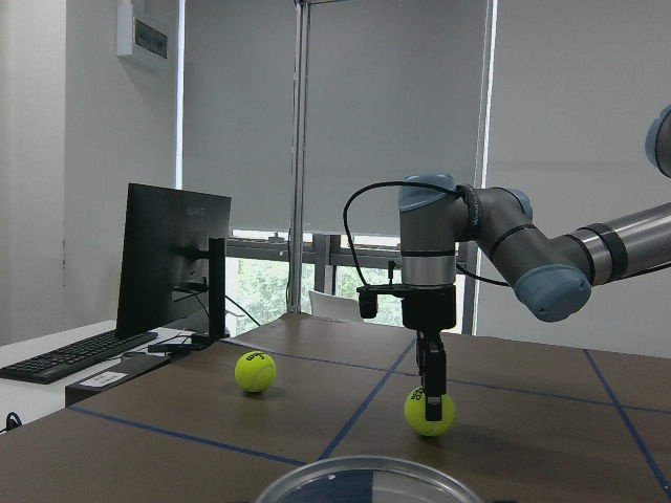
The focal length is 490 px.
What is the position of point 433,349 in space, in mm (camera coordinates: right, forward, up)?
(124, 616, -121)

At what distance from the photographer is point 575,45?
214.1 centimetres

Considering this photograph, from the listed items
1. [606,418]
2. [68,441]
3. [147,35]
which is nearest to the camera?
[68,441]

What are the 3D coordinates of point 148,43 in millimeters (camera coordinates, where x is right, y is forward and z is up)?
(-920, 2387, 1033)

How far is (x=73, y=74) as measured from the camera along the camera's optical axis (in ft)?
6.69

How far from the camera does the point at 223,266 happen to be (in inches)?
47.22

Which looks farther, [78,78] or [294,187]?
[78,78]

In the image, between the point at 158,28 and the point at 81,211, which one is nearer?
the point at 81,211

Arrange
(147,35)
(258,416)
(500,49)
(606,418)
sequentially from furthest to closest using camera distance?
(147,35), (500,49), (606,418), (258,416)

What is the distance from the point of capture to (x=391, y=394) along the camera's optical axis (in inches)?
32.73

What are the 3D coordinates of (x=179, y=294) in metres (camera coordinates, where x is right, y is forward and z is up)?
(-0.370, 1.158, -0.099)

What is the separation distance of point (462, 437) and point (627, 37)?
83.59 inches

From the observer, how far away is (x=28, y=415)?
89.7 centimetres

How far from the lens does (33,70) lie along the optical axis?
6.632 ft

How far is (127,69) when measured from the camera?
2318 millimetres

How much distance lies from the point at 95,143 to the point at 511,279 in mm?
2088

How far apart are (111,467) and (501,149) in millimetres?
2120

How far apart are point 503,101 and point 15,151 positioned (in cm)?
216.6

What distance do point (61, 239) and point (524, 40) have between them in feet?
7.26

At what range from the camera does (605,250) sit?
0.63 meters

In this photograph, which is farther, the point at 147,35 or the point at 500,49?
the point at 147,35

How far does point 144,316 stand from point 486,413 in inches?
27.48

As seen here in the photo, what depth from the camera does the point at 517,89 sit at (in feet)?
7.29
